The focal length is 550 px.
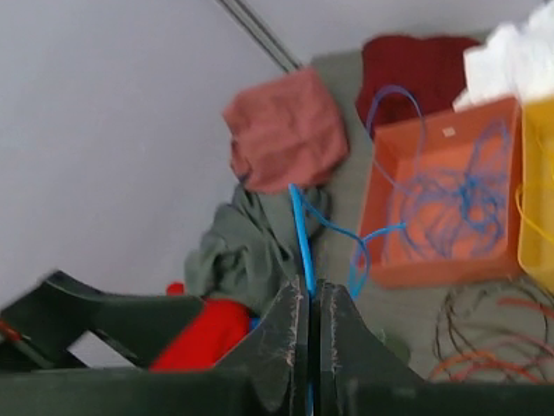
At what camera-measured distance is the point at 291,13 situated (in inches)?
37.38

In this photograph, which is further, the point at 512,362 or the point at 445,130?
the point at 445,130

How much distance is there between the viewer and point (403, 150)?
71.7cm

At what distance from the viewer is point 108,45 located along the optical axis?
33.64 inches

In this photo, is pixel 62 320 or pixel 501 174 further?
pixel 501 174

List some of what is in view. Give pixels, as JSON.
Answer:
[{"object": "blue cable", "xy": [301, 244]}]

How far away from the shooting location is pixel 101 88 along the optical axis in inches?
33.62

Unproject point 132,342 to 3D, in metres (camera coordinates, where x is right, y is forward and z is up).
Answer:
(-0.102, 0.395, -0.095)

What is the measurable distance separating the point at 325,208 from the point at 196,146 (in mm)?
302

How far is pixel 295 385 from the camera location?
3.00 inches

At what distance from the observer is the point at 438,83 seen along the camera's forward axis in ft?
2.356

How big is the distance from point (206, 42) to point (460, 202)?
0.543 metres

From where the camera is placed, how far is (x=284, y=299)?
0.123 meters

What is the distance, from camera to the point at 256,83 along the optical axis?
3.402 ft

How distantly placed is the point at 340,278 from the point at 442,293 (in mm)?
150

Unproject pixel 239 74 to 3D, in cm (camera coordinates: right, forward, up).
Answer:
(-6.5, 101.0, 23.9)

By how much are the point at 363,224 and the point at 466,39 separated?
329mm

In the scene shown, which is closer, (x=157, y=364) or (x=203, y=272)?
(x=157, y=364)
